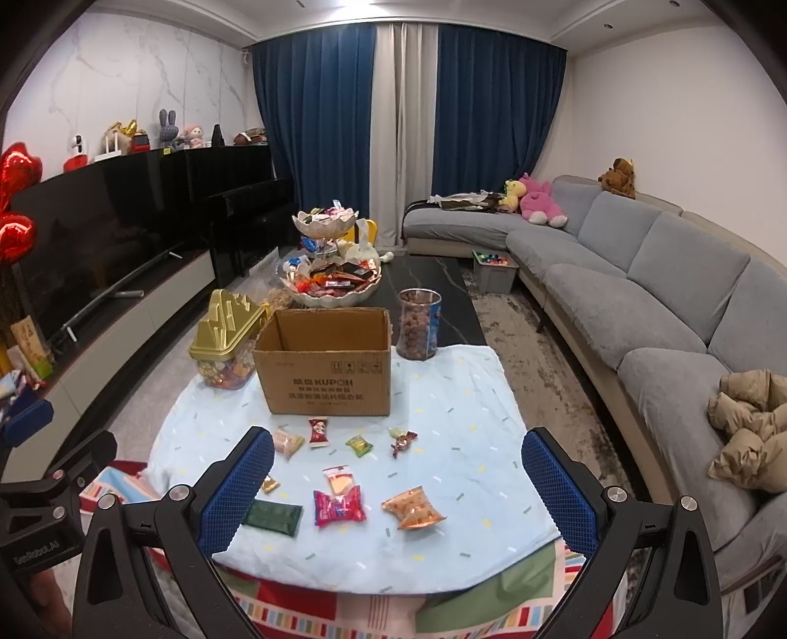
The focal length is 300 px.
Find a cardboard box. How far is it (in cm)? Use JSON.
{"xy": [320, 360], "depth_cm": 46.9}
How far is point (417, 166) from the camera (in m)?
2.505
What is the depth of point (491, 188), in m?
2.578
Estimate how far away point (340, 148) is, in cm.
230.6
